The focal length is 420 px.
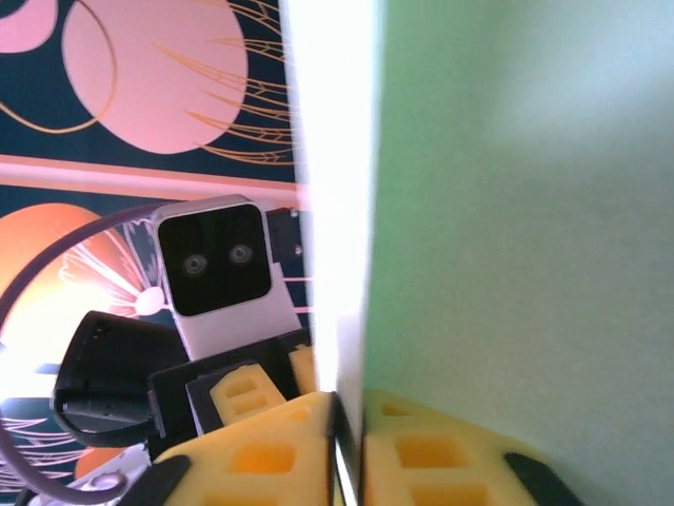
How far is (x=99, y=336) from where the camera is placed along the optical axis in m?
0.220

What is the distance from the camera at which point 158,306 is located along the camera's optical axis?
23.59 inches

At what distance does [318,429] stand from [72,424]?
0.208 metres

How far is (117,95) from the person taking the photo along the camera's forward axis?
1.945ft

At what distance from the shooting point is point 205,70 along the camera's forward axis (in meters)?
0.603

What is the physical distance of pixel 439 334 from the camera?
0.253ft

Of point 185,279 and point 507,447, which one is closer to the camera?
point 507,447

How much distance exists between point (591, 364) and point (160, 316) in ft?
2.034

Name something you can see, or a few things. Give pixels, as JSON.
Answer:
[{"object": "paper", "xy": [506, 211]}]

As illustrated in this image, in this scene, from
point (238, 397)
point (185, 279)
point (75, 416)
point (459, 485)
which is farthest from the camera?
point (75, 416)

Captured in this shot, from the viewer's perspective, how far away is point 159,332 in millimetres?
243

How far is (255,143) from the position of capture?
2.081 feet

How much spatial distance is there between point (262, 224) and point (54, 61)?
59.0cm

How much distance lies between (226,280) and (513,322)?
0.128 metres

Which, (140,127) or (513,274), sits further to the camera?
(140,127)

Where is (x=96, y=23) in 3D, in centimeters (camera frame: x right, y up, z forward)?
(-33.3, 32.4, 57.0)

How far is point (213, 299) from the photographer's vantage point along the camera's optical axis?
0.174m

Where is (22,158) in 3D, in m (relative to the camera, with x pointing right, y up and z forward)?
(-0.437, 0.138, 0.573)
